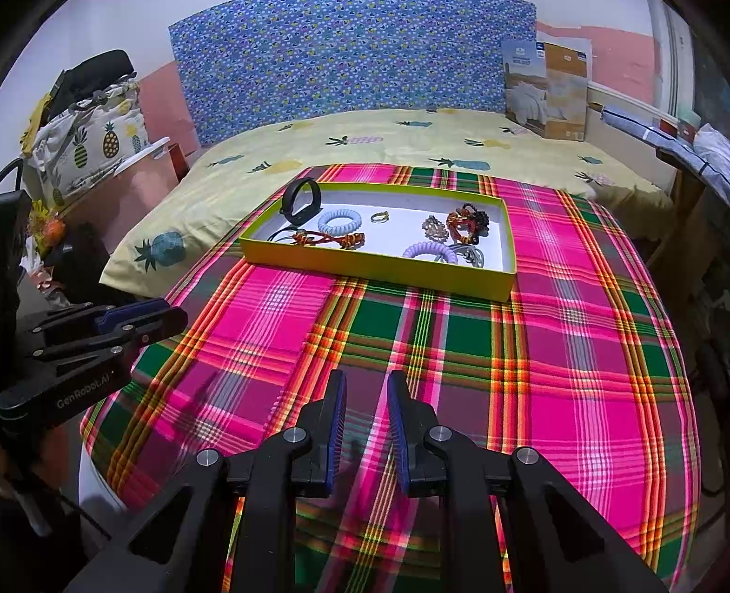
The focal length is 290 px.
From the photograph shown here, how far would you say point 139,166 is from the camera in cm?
71.3

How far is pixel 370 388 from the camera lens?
0.191 meters

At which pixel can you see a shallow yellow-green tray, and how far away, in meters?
(366, 269), 0.256 meters

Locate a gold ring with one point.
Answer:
(380, 218)

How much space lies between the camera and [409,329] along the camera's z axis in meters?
0.224

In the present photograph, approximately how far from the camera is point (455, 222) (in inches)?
12.02

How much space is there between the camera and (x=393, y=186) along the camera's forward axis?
1.147ft

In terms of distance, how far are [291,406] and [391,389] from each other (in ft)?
0.342

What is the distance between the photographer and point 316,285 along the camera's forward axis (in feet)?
0.885

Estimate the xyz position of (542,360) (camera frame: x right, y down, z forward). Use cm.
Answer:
(13.9, 4.9, 18.9)

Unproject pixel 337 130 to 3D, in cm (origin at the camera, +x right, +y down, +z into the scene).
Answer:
(-11.0, -67.8, 102.5)

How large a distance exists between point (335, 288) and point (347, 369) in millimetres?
87

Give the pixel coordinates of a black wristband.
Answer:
[301,199]

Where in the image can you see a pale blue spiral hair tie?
[340,223]

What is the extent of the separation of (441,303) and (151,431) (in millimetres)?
270

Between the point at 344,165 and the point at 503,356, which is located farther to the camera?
the point at 344,165

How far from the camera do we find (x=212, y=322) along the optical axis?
0.247m

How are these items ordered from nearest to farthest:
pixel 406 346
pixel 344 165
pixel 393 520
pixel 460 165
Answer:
pixel 393 520, pixel 406 346, pixel 344 165, pixel 460 165

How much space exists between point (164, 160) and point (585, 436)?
141.6 cm

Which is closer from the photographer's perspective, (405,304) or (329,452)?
(329,452)

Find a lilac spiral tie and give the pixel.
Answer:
(429, 250)

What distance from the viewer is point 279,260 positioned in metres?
0.286
